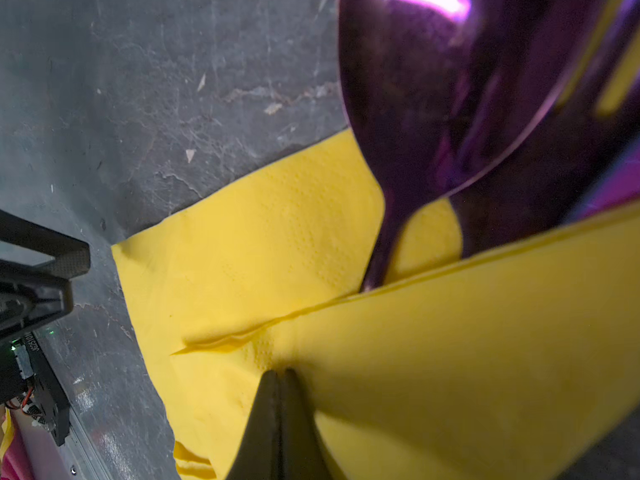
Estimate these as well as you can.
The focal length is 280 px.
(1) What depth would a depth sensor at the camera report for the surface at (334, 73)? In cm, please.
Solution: about 7.1 centimeters
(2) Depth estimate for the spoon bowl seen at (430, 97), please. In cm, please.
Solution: about 5.9 centimeters
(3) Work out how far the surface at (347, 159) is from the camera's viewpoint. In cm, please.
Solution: about 7.1 centimeters
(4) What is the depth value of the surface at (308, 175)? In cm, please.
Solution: about 7.7 centimeters
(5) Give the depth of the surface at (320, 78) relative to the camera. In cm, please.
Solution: about 7.3 centimeters
